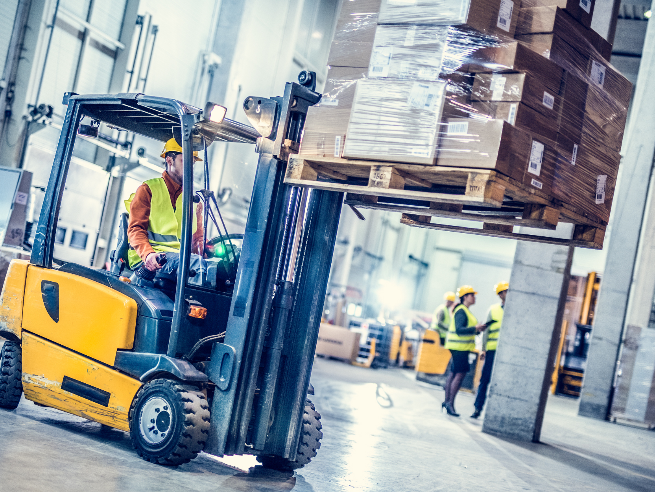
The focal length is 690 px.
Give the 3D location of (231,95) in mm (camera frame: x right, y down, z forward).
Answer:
(-1819, -2836, 13104)

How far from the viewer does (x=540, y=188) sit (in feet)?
10.7

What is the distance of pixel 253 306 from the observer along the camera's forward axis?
353 cm

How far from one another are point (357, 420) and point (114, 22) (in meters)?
7.29

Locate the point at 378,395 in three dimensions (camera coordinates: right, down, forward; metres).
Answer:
(0.70, 2.03, 9.44)

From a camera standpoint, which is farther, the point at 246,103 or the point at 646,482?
the point at 646,482

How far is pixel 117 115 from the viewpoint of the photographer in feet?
13.7

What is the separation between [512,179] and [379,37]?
938 mm

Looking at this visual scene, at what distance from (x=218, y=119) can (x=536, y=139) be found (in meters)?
1.54

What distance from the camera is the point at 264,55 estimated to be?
14455mm

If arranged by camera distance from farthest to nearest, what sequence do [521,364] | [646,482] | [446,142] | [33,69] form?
[33,69], [521,364], [646,482], [446,142]

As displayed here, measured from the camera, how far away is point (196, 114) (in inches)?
139

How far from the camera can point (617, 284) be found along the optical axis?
12.0 m

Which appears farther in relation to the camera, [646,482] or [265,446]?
[646,482]

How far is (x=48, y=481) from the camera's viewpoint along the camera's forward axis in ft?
9.33

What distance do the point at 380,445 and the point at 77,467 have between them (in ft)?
9.48

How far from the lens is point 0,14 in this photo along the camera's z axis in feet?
27.5

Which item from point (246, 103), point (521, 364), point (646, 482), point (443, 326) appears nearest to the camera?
point (246, 103)

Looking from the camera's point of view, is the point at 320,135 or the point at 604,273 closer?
the point at 320,135

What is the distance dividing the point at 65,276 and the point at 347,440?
2.68 m

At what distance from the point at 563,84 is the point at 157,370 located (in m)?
2.44

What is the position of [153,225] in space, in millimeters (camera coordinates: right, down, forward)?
(-949, -113, 3780)

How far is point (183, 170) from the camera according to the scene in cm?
345
